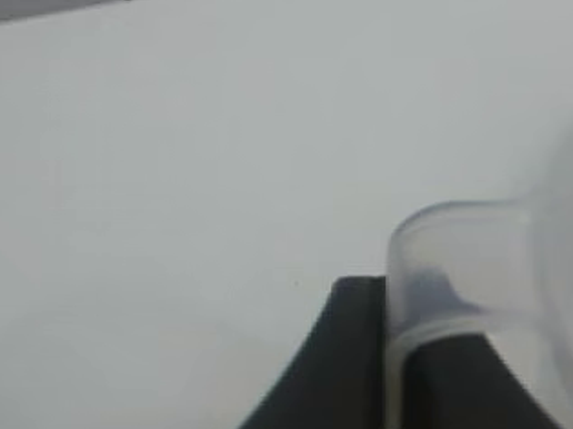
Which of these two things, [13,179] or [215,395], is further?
[13,179]

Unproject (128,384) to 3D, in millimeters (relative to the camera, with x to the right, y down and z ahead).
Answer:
(-43, 47, 278)

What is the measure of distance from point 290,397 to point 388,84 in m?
0.279

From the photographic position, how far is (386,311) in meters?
0.109

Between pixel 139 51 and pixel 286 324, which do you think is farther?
pixel 139 51

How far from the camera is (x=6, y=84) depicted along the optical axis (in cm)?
39.0

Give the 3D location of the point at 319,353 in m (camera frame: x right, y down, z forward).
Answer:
(0.004, 0.014, 0.099)

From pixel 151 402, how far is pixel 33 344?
0.146 feet

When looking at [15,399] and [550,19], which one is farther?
[550,19]

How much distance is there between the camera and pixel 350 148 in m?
0.336

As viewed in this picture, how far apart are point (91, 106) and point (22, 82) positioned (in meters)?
0.036

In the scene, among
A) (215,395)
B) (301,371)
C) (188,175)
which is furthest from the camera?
(188,175)

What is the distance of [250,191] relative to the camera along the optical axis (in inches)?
12.87

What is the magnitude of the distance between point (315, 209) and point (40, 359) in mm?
94

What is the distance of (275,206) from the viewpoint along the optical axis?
320 millimetres

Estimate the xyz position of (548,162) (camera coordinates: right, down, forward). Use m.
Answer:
(0.090, -0.017, 0.317)

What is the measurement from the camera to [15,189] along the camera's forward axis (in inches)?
13.52

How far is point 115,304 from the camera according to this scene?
0.980ft

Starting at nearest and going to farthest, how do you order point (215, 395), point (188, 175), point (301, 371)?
point (301, 371), point (215, 395), point (188, 175)

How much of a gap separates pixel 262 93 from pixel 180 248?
0.082 metres

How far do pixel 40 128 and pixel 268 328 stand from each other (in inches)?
5.38

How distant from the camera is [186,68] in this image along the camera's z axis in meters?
0.384

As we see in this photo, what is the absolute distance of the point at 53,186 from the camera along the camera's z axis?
0.342 metres
